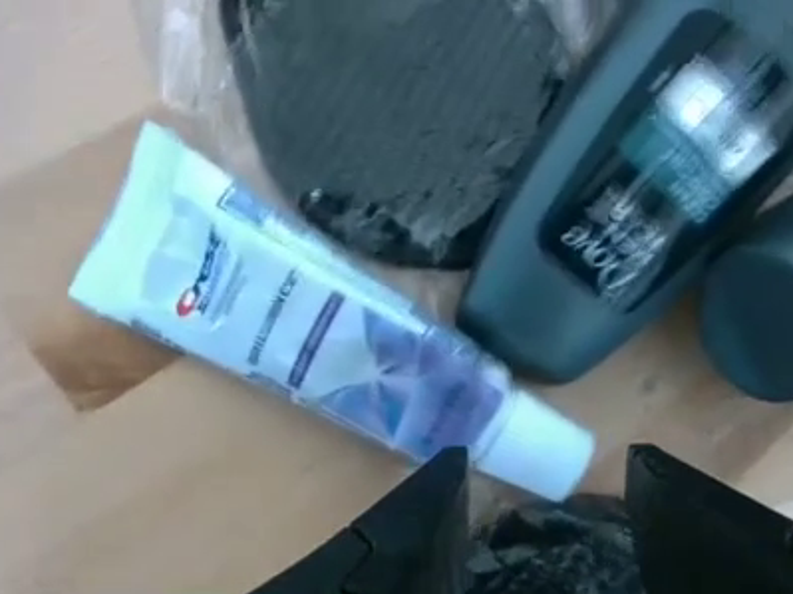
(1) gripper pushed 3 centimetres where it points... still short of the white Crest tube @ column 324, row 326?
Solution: no
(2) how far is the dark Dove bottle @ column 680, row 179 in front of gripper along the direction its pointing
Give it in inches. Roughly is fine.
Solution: 1 inch
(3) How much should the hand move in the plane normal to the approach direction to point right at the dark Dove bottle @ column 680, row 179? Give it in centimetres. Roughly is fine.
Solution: right 2 centimetres and up 5 centimetres
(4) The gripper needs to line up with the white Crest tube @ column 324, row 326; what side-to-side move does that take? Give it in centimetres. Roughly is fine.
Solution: left 4 centimetres
